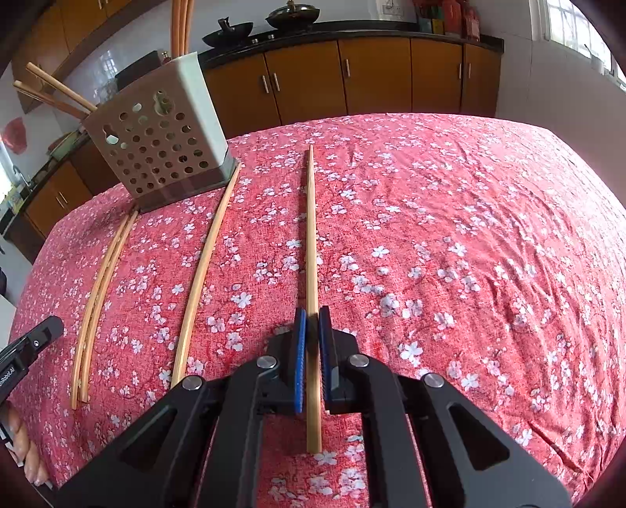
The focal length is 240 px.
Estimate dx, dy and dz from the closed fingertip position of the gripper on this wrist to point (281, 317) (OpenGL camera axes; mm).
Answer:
(-19, 0, -5)

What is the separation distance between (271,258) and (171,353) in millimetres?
95

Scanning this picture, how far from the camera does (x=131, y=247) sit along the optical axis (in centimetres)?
20.4

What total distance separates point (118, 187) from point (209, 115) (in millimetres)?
281

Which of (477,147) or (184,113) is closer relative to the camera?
(184,113)

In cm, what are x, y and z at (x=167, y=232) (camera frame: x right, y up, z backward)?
(-14.0, 2.0, -20.4)

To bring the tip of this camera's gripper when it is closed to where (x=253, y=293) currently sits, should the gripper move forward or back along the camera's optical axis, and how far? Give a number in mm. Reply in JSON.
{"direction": "forward", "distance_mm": 18}

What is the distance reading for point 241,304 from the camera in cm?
14.4

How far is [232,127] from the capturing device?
1171 millimetres

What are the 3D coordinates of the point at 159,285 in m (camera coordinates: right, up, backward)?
(-0.122, -0.025, -0.164)

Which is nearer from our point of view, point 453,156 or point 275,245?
point 275,245

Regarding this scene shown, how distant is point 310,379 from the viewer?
106 mm

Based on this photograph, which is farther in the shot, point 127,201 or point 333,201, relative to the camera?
point 127,201

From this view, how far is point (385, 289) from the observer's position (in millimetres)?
135

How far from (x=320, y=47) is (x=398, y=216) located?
1.233 metres

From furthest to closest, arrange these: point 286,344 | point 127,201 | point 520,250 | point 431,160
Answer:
point 127,201, point 431,160, point 520,250, point 286,344

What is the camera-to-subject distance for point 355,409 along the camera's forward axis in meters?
0.063

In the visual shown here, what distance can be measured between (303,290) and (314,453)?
3.65 inches

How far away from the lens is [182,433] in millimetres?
42

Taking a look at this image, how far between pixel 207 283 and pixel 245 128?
1.300 metres

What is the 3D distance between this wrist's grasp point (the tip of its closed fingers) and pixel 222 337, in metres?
0.057

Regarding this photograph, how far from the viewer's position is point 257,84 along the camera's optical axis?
100.6 centimetres

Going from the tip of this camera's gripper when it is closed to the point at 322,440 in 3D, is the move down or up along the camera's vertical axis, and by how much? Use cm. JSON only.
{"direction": "down", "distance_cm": 5.2}

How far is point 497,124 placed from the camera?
274mm

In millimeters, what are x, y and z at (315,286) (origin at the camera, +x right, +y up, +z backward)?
(2, -19, -141)

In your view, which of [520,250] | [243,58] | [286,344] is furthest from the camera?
[243,58]

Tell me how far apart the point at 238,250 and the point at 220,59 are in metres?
1.253
